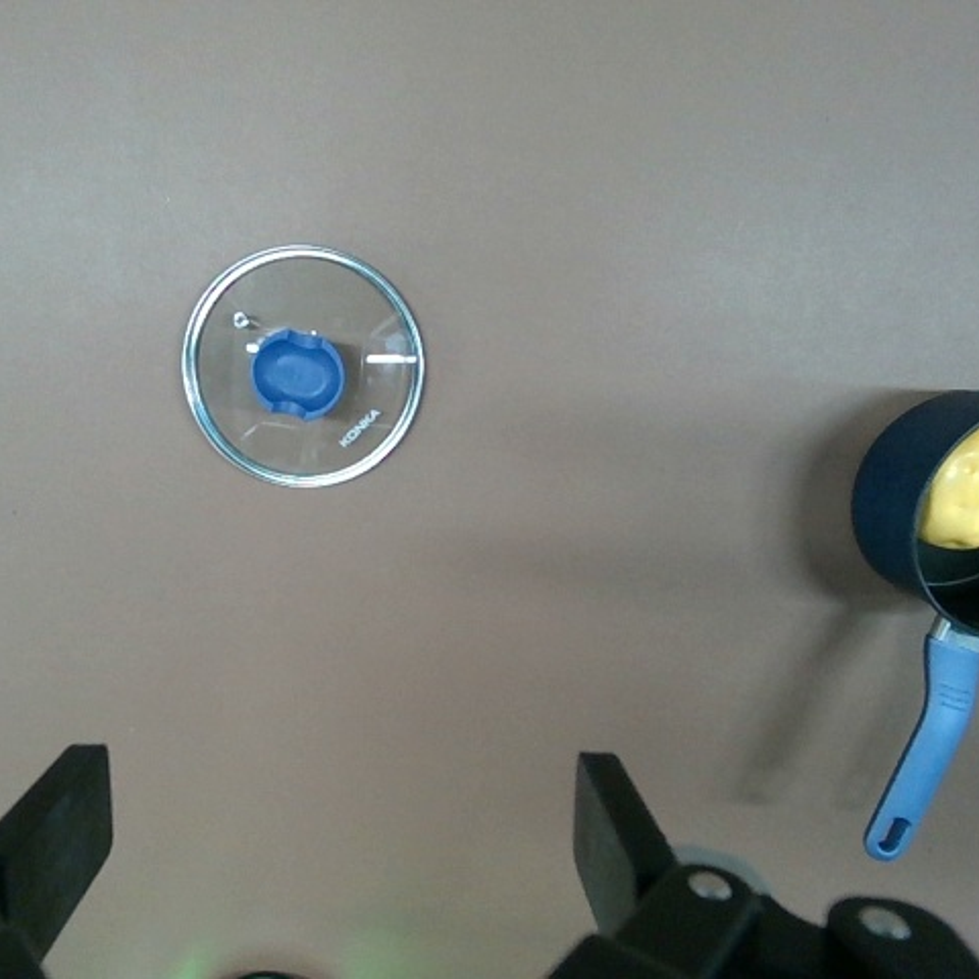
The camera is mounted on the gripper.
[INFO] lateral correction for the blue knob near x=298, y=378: 5 cm to the left
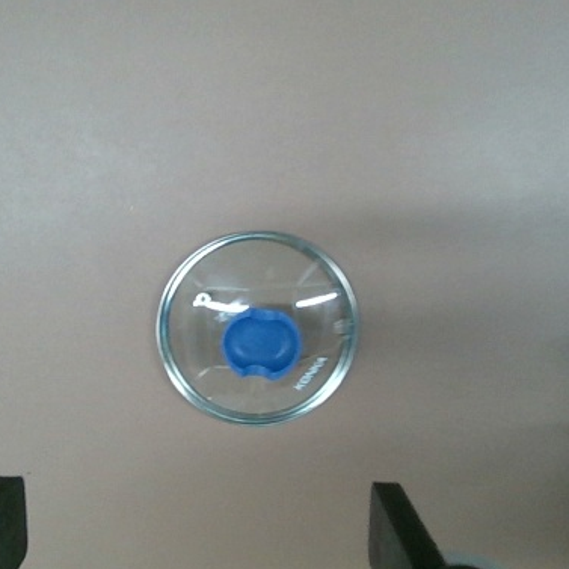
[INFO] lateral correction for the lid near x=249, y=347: 2 cm to the right
